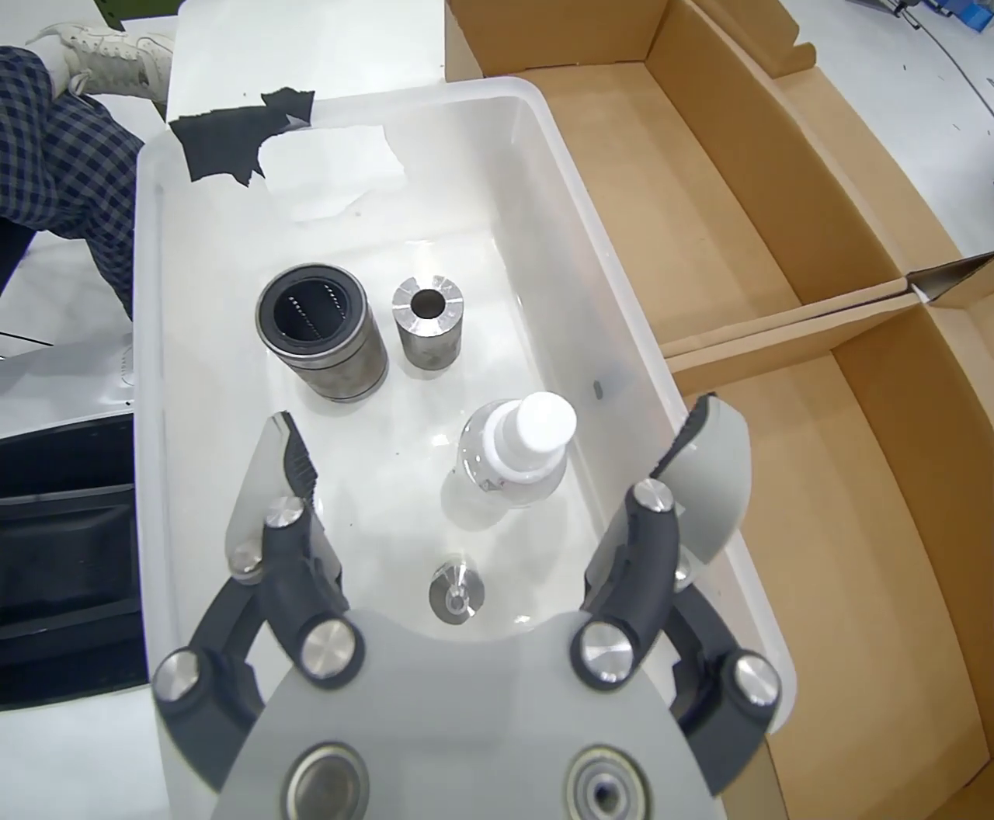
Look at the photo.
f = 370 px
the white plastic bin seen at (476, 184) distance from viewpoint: 23.6 cm
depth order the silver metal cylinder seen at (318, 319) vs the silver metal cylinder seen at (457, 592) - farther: the silver metal cylinder seen at (318, 319)
